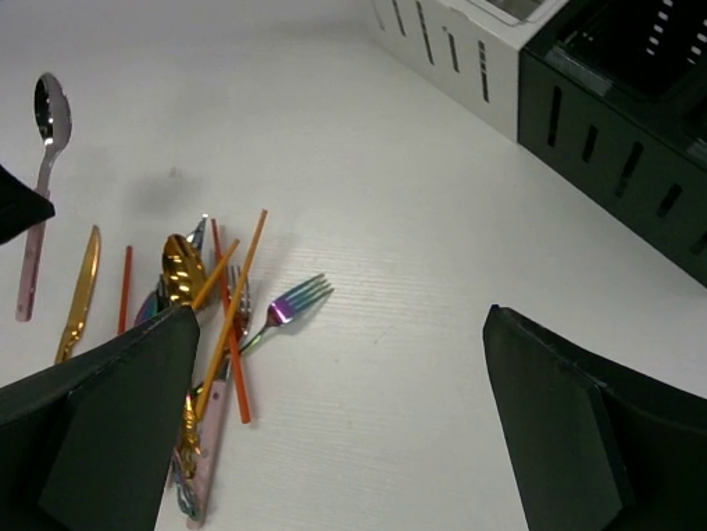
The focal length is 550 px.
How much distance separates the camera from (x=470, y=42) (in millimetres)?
387

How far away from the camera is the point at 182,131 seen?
0.563 m

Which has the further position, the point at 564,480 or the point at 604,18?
the point at 604,18

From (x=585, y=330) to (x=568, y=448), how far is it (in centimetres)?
34.4

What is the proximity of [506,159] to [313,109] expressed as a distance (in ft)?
0.628

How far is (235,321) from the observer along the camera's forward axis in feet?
1.553

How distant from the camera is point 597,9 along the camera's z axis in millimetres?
356

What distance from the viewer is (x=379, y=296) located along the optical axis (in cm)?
45.7

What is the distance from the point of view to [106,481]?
3.72 inches

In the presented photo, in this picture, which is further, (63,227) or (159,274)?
(63,227)

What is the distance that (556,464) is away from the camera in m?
0.100

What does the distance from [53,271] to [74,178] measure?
0.106 metres

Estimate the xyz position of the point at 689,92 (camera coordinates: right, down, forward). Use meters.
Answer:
(0.192, -0.099, 0.311)

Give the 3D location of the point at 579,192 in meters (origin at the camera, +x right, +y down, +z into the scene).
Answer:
(0.181, -0.058, 0.440)

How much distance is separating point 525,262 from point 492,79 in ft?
0.468

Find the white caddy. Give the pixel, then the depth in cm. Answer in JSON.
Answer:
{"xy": [453, 6], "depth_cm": 36.9}

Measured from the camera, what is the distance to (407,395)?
0.429m

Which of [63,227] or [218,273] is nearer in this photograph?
[218,273]
